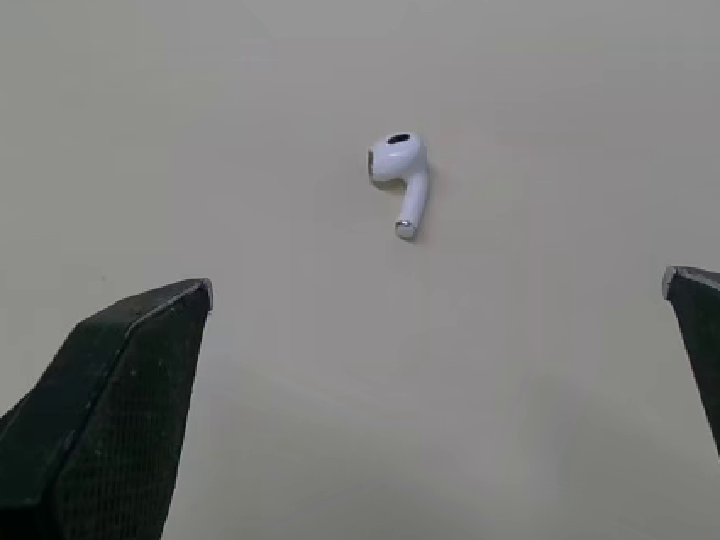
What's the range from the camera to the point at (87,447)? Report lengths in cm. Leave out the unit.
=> 6.4
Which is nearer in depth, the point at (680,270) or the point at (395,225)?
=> point at (680,270)
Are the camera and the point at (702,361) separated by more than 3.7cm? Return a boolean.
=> True
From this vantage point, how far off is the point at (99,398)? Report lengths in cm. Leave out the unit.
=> 6.7
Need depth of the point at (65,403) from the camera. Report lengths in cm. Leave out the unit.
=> 6.6
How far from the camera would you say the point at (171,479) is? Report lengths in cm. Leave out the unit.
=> 8.9
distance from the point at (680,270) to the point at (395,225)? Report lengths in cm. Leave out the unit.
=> 9.1
